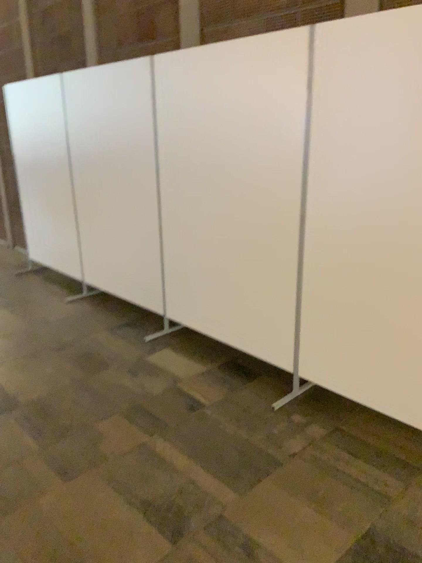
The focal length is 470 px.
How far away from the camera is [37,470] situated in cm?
219

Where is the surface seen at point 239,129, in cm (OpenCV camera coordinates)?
(15, -83, 259)

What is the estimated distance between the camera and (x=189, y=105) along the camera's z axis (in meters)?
2.85

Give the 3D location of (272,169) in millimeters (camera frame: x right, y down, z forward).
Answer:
(321, -585, 2490)

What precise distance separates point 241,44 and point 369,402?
1.95m

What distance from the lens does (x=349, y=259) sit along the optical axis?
7.45ft

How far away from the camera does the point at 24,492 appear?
2.06 metres

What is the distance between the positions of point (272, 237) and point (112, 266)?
1.79 metres

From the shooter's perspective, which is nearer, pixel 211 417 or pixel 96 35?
pixel 211 417

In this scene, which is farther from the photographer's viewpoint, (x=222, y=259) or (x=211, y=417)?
(x=222, y=259)

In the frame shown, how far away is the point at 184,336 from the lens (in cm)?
352

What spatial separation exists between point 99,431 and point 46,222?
2.83 meters

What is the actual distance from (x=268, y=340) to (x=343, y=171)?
1.10 meters

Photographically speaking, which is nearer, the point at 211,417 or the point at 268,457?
the point at 268,457

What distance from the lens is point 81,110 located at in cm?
374

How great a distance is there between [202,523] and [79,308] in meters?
2.63

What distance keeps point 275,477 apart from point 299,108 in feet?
5.71

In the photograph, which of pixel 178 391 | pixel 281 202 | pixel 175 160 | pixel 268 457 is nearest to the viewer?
pixel 268 457

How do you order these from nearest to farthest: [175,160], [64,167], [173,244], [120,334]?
[175,160]
[173,244]
[120,334]
[64,167]

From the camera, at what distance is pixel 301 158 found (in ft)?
7.69

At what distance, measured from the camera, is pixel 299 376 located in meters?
2.69

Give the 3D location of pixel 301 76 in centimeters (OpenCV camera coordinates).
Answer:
(43, -97, 224)

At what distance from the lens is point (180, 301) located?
3.37 meters
